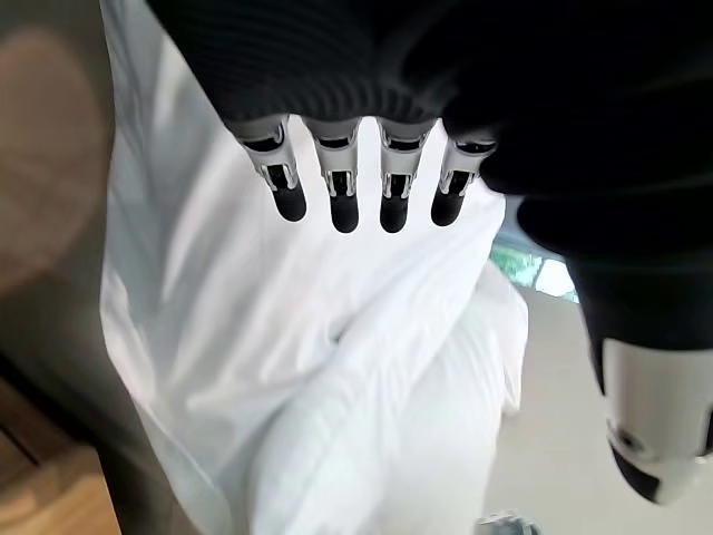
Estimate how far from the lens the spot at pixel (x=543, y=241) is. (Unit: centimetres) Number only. 6.4
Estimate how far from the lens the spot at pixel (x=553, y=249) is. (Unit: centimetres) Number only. 6.3
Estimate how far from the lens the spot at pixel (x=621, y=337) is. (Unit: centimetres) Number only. 6.3
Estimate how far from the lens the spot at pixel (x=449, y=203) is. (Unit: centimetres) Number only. 16.2
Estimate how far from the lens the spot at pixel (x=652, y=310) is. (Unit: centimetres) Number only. 5.6
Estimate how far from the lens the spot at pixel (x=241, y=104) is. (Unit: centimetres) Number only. 7.3
